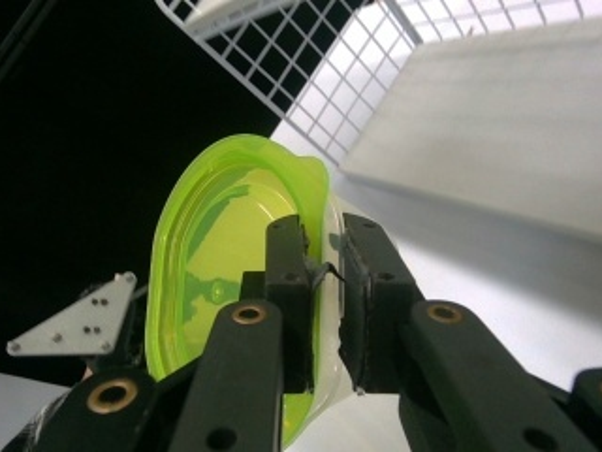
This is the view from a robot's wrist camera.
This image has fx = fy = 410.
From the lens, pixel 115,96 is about 104.5 cm away.
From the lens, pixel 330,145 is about 45.5 cm away.
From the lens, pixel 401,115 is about 37.2 cm away.
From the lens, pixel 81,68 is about 98.3 cm away.
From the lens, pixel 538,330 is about 22.6 cm away.
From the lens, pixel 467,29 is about 38.3 cm away.
